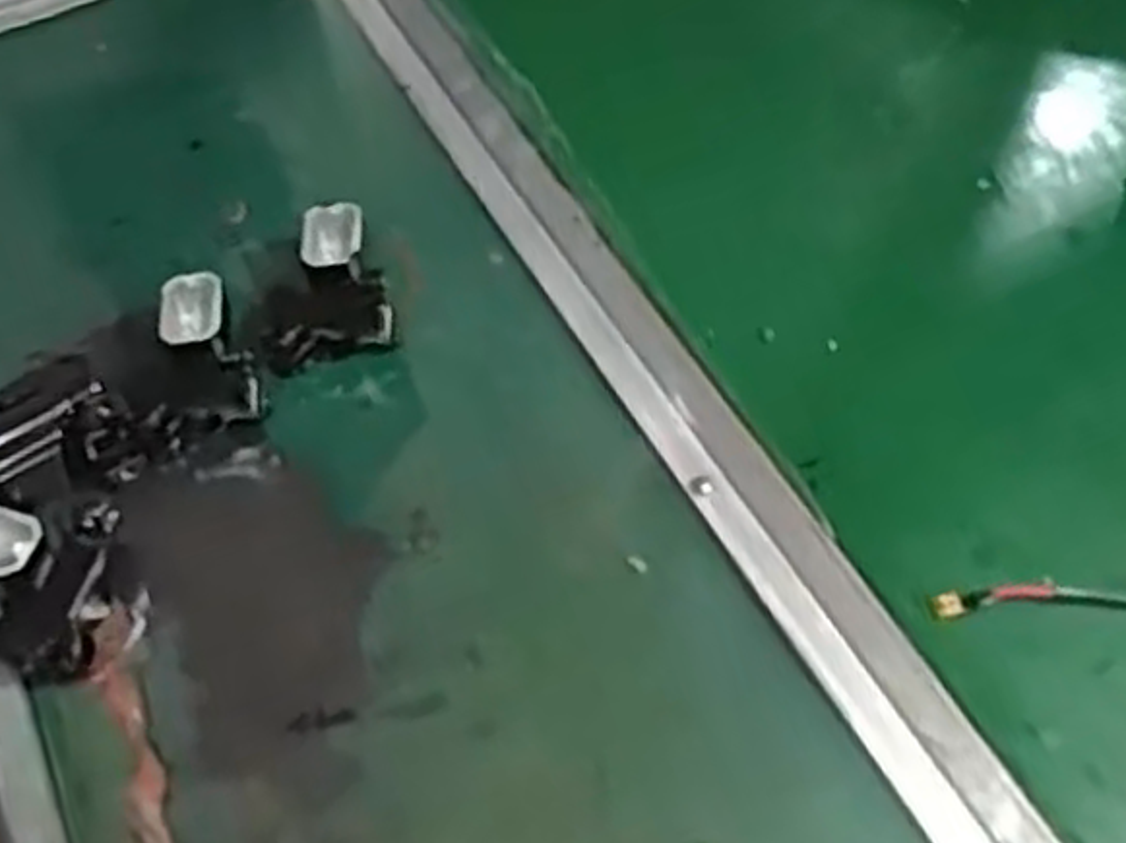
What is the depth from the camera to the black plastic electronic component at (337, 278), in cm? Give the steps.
Edge pixels: (328, 202), (328, 362)
Real span across the line of sight ≈ 7.2 cm
Span in pixels = 362 - 202 = 160 px
Focal length ≈ 1350 px
Distance = focal length * real span / span in pixels = 1350 * 7.2 / 160 = 60.8 cm
